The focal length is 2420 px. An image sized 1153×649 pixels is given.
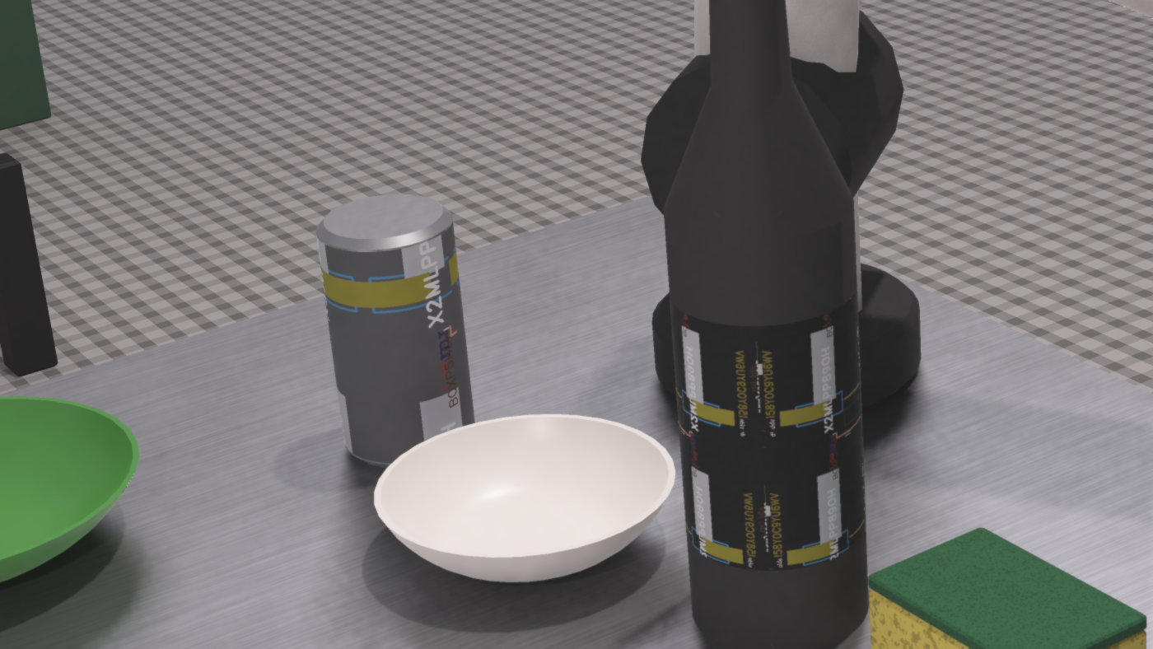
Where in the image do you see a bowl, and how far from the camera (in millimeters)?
(525, 495), 1143 millimeters

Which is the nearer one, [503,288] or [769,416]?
[769,416]

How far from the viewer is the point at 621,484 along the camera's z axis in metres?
1.128

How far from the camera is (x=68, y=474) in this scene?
1188mm

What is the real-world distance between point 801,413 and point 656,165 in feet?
0.802

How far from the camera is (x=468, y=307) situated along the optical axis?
136.6 cm

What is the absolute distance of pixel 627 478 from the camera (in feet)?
3.698

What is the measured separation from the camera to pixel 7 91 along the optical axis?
371.4 cm

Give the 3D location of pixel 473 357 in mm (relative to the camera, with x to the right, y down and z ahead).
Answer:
(-56, 18, 1304)

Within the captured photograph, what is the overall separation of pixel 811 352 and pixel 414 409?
28.0 centimetres

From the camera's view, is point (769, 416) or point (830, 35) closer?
point (769, 416)

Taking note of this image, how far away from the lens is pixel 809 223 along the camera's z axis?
936 millimetres

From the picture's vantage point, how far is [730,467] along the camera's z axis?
0.978 m

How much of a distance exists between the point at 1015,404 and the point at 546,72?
262.6cm

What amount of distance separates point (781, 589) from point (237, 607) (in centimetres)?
25.1

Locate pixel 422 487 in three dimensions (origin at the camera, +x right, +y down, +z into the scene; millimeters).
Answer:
(-72, 76, 1129)

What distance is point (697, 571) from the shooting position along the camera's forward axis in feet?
3.335

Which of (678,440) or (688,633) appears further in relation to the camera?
(678,440)
